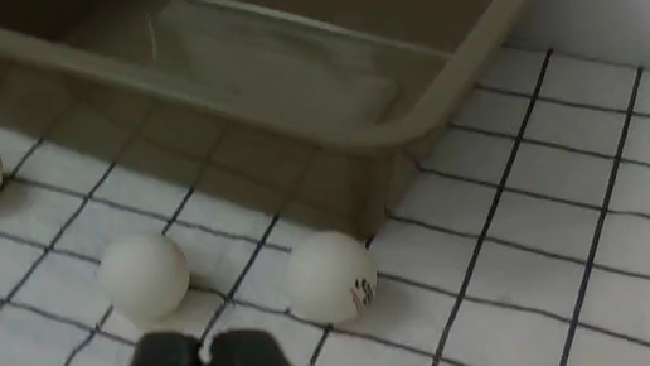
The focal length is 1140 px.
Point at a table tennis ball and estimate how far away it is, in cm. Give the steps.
Position in the image: (330, 269)
Edge pixels: (332, 232), (332, 323)
Apparent span = 323 - 232 = 91 px
Physical span ≈ 3.9 cm
Depth = focal length · physical span / apparent span = 1140 · 3.9 / 91 = 48.9 cm
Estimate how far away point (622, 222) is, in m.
0.542
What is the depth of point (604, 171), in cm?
57.4
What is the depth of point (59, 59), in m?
0.538
